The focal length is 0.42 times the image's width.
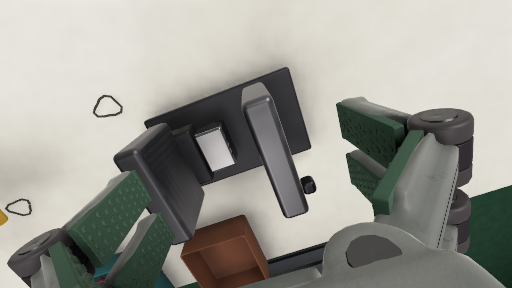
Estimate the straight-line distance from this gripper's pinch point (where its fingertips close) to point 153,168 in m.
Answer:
0.131

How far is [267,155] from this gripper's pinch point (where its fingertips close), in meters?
0.074

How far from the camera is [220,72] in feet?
1.064

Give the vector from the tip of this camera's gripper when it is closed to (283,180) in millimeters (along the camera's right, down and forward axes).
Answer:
(31, 16, 83)

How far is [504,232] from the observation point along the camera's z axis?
1513 mm

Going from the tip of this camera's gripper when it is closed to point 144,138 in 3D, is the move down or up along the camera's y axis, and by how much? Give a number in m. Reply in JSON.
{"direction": "up", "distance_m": 0.024}

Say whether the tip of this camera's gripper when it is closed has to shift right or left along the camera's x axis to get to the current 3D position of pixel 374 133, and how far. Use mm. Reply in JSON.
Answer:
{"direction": "right", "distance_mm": 50}

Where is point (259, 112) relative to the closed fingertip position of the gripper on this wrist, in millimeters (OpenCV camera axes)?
(8, -44, 57)

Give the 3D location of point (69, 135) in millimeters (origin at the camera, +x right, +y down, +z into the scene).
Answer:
(-291, -13, 348)

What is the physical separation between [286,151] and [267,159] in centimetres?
1.9

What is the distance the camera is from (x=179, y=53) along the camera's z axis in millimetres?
312

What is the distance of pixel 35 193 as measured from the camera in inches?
15.09

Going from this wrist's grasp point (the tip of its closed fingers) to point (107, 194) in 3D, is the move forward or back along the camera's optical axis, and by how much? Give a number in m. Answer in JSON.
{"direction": "back", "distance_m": 0.027}

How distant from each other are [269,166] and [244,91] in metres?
0.088

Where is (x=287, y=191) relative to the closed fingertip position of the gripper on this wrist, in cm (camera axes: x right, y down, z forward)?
(3.5, 2.8, 8.8)

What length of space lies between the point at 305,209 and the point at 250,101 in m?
0.122

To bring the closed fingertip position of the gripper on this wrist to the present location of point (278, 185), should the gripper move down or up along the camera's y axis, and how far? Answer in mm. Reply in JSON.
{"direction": "down", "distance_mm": 21}

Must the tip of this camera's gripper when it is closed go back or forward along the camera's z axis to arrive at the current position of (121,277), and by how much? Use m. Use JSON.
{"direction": "back", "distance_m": 0.034}

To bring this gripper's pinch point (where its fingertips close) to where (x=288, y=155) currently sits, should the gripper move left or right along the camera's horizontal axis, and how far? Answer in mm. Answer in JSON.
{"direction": "right", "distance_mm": 34}

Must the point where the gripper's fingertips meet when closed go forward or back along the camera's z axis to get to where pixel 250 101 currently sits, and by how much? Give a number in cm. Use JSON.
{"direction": "forward", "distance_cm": 5.6}
